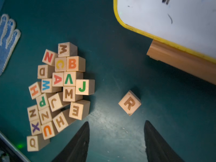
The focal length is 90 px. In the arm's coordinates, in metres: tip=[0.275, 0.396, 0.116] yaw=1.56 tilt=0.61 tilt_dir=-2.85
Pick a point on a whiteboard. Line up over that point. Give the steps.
Whiteboard: pixel (195, 28)
Where the gripper would land: (125, 112)
Offset right in the image ≈ 0.094 m
Offset up in the image ≈ 0.111 m
Image right, in the arm's axes = (cos(yaw), sin(yaw)) = (cos(1.56), sin(1.56)) = (0.011, 1.000)
Image up, in the arm's axes = (-sin(yaw), cos(yaw)) = (-1.000, 0.011)
Move = offset right * image right + offset up * image up = 0.094 * (0.011, 1.000) + 0.111 * (-1.000, 0.011) = (-0.110, 0.095) m
Target = tip + move = (0.275, 0.396) + (-0.110, 0.095) = (0.165, 0.491) m
Distance to move = sqrt((-0.110)^2 + 0.095^2) = 0.145 m
Lined up already (within 0.02 m)? 0.145 >= 0.02, so no
